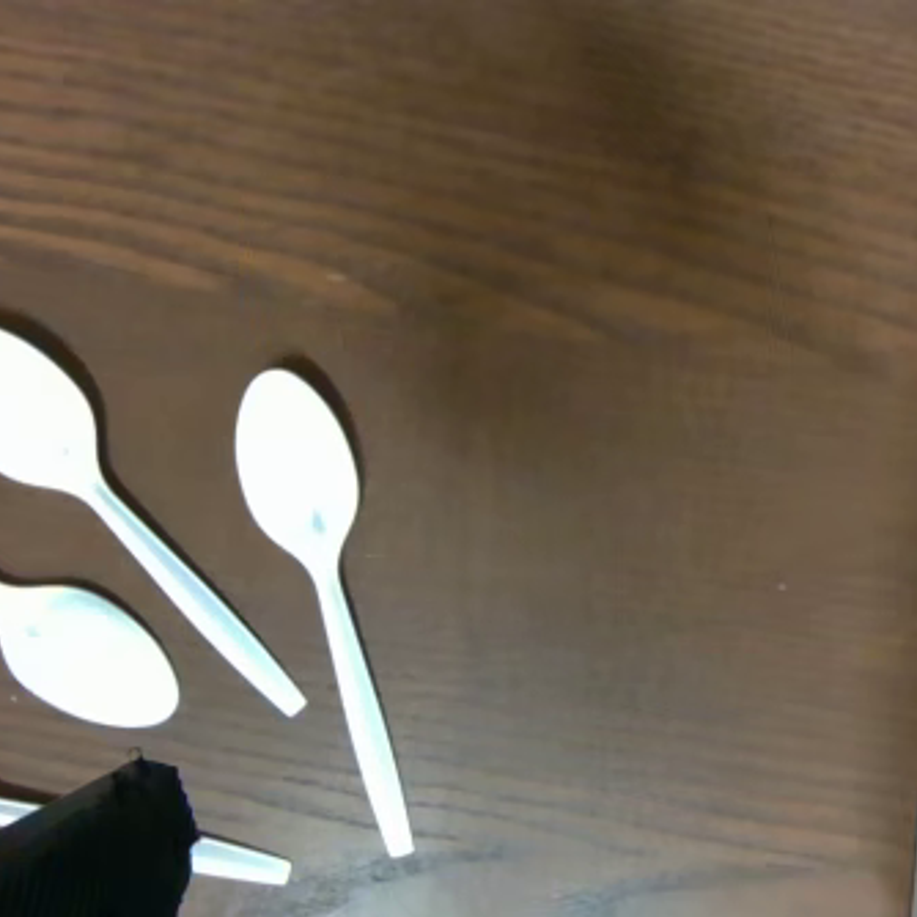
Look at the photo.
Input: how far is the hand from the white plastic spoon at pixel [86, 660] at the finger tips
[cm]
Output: 26.1 cm
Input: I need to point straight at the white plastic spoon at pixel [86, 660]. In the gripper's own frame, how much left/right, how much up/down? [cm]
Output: 16.9 cm to the left; 10.6 cm down
